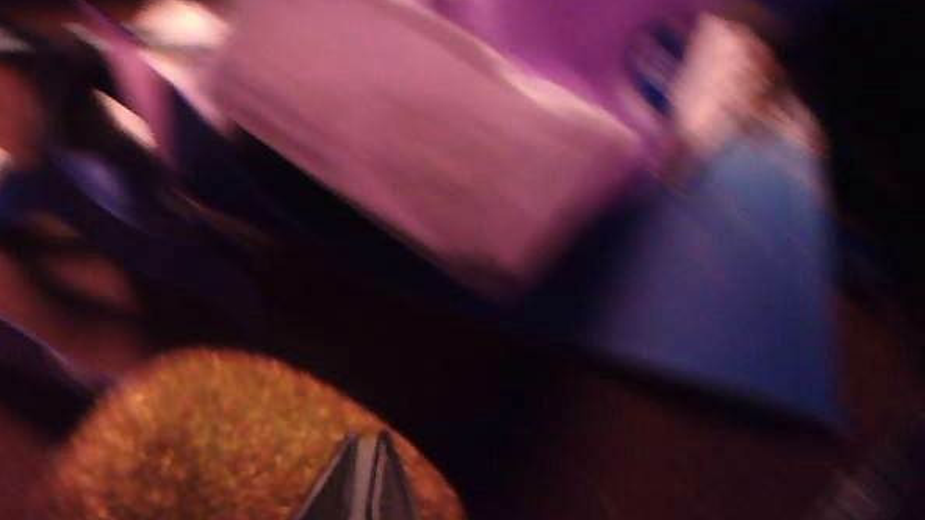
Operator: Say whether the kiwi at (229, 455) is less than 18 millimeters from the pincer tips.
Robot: no
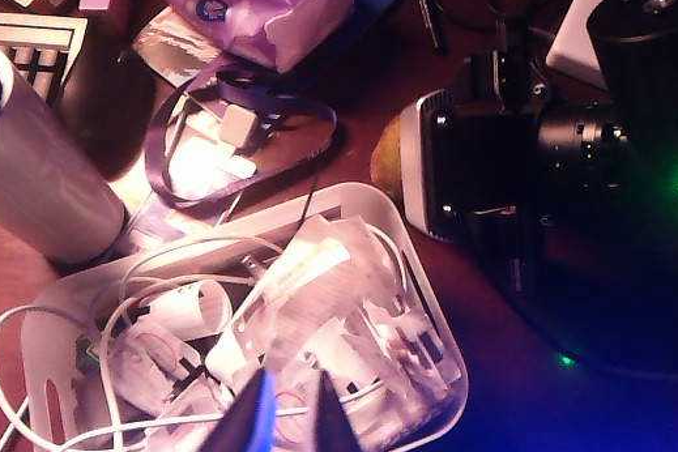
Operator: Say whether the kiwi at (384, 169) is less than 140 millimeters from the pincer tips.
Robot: no
